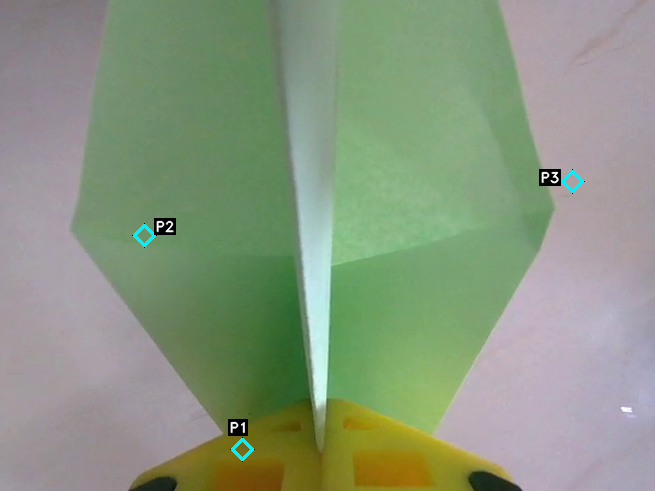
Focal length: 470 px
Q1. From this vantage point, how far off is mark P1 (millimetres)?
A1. 71

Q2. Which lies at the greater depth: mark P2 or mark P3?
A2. mark P3

